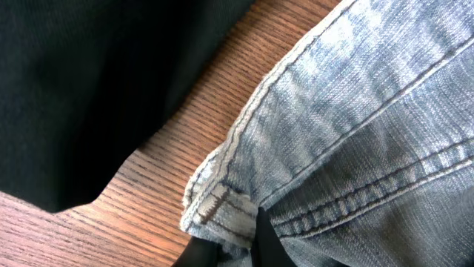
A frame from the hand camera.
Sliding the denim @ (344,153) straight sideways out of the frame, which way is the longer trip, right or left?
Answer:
left
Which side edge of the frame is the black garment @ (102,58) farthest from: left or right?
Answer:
right
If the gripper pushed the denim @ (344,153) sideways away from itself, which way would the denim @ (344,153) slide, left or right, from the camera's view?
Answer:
right
